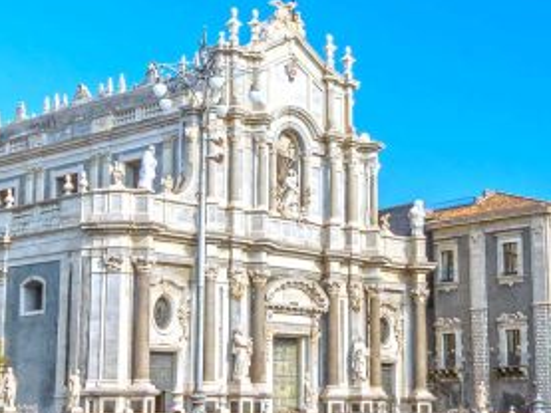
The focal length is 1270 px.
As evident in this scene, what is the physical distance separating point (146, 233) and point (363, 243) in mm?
12402

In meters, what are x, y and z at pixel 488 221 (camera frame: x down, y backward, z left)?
(0.70, -59.84, -10.06)

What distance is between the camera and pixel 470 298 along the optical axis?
60.3 m

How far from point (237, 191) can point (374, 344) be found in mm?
9661

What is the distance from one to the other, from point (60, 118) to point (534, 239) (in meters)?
23.2

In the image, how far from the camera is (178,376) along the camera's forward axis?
48.9 metres

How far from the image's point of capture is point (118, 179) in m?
50.2

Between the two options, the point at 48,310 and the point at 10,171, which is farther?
the point at 10,171

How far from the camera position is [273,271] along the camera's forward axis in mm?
53070

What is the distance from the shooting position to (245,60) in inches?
2104

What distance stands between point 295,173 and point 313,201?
1.52 metres

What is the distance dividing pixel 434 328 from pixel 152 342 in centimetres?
1840

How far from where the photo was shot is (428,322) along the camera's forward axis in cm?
6211

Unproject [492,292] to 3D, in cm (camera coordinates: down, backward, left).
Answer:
(405, -5939, -1016)

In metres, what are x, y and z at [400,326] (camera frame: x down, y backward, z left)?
(5.51, -58.26, -5.75)

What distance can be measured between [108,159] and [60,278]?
23.9 ft

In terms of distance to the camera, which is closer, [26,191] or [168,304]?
[168,304]

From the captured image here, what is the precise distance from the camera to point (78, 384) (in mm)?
44532

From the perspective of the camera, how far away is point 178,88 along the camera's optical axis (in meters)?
49.4

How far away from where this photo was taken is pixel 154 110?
53.1 m
